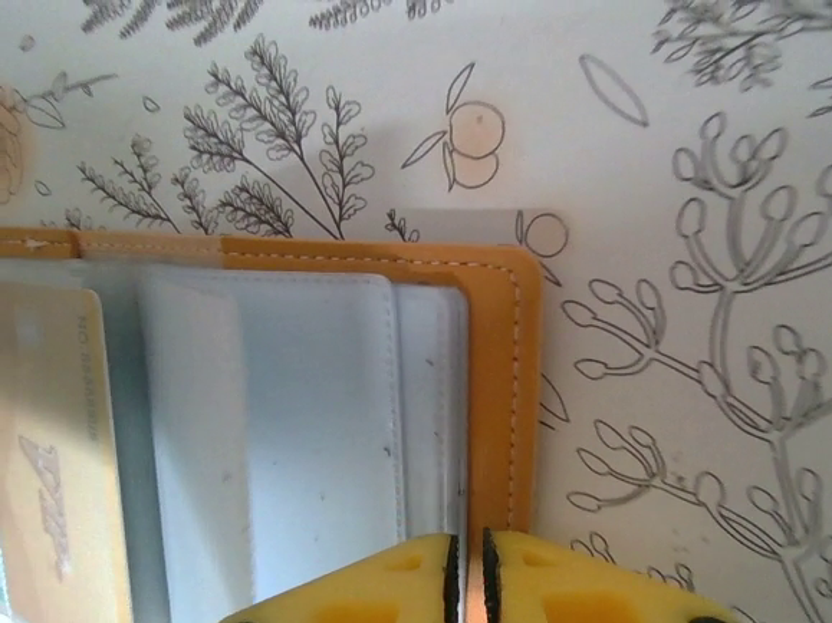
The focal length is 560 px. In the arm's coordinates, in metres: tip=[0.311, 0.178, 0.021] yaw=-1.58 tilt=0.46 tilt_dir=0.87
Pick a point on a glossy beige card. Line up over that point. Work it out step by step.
Glossy beige card: at (62, 530)
Where the gripper would land: (481, 543)
Offset right in the picture ≈ -0.093 m
Offset up in the picture ≈ -0.008 m, after correcting for the viewing angle (in raw pixels, the point is above the landing spot)
Picture right, in the arm's axes = (cos(yaw), sin(yaw)) = (cos(-1.58), sin(-1.58)) = (-0.009, -1.000)
Picture up, in the arm's axes = (-sin(yaw), cos(yaw)) = (1.000, -0.009)
Move = offset right · picture right + offset up · picture up = -0.093 · (-0.009, -1.000) + (-0.008) · (1.000, -0.009) = (-0.007, 0.093) m
New position = tip + move = (0.311, 0.178) + (-0.007, 0.093) = (0.304, 0.271) m
Distance to move = √((-0.007)² + 0.093²) = 0.093 m
Lined up already (within 0.02 m)? 0.093 ≥ 0.02, so no
